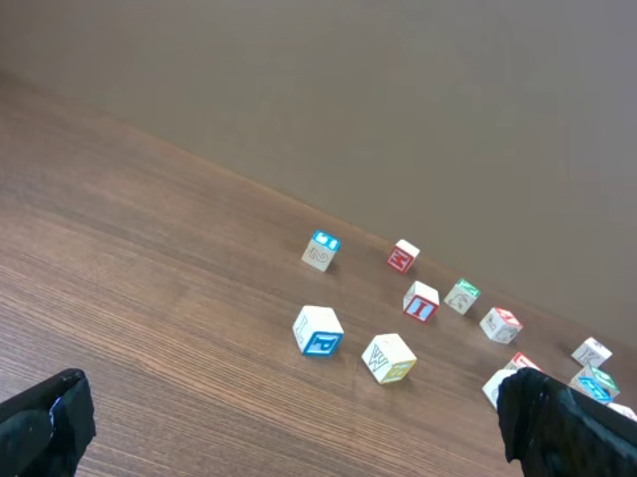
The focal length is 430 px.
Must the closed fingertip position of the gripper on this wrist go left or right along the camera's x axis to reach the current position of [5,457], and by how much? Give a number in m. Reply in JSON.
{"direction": "left", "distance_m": 0.047}

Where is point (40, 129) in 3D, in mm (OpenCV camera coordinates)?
(-327, -129, 492)

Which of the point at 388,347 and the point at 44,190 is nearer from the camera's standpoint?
the point at 388,347

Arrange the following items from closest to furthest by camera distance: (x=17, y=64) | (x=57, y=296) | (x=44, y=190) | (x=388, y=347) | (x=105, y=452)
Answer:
(x=105, y=452)
(x=57, y=296)
(x=388, y=347)
(x=44, y=190)
(x=17, y=64)

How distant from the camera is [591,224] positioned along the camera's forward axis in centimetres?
61.0

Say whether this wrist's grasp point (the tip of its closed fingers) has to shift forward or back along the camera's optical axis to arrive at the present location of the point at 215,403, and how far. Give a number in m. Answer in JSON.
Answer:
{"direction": "forward", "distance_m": 0.196}

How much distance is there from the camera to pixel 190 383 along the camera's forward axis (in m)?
0.295

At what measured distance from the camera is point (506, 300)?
64.8 centimetres

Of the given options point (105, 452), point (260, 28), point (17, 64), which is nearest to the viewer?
point (105, 452)

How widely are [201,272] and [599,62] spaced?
0.515 metres

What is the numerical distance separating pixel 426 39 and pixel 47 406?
549 millimetres

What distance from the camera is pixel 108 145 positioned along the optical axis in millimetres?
527

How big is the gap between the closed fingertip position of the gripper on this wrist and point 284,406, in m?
0.237

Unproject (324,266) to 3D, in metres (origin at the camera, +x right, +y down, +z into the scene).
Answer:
(0.006, 0.033, 0.493)

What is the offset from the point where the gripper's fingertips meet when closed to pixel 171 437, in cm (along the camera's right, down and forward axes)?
(-8.5, 8.7, 16.2)

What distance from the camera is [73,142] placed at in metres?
0.498

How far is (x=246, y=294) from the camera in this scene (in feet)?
1.318

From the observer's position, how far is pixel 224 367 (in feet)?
1.046

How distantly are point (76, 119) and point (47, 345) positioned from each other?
1.259 feet

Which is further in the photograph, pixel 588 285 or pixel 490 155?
pixel 588 285

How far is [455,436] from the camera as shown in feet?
1.188

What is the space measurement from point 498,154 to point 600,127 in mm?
123

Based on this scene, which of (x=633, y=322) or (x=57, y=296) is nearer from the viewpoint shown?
(x=57, y=296)

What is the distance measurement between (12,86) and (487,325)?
68.6cm

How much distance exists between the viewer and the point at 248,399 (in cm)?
30.4

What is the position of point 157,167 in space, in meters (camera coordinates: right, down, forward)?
(-0.203, -0.089, 0.536)

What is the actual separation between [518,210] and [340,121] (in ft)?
0.911
